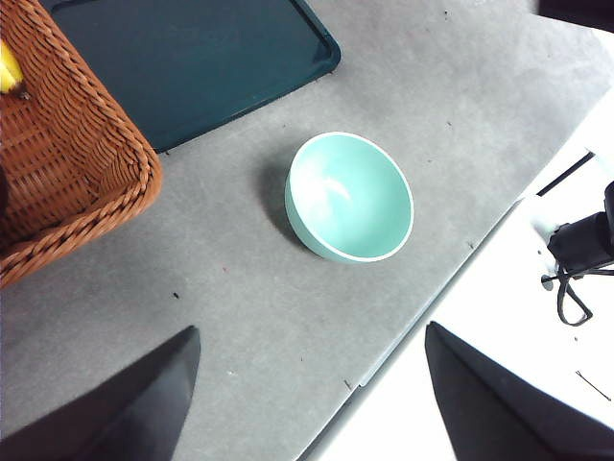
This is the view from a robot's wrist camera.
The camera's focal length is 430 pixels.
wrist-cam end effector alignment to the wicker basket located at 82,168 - left 17.3 cm, up 0.1 cm
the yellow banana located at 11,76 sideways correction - left 21.0 cm
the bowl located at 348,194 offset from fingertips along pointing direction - 31.4 cm
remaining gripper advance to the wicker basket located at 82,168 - 21.5 cm
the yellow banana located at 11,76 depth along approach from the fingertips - 21.5 cm
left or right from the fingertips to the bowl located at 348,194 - right
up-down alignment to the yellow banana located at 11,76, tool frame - up 6.6 cm
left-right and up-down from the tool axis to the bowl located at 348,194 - right 3.3 cm, down 4.7 cm
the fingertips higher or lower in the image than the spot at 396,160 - lower
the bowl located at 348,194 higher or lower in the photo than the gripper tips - higher
